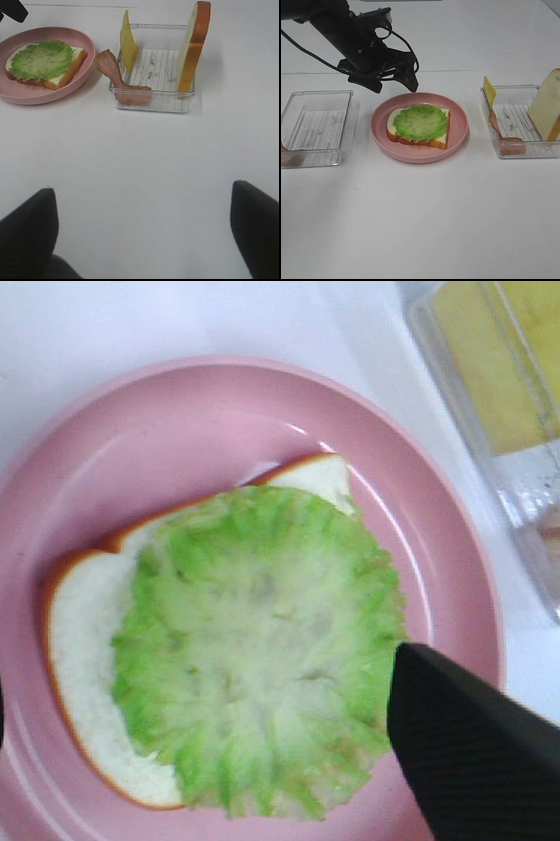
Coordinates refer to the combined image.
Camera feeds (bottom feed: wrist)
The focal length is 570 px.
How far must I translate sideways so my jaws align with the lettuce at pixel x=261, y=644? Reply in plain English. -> For the lettuce at pixel x=261, y=644: 2.5 cm to the right.
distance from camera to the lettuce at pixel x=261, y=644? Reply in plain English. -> Around 20.4 cm.
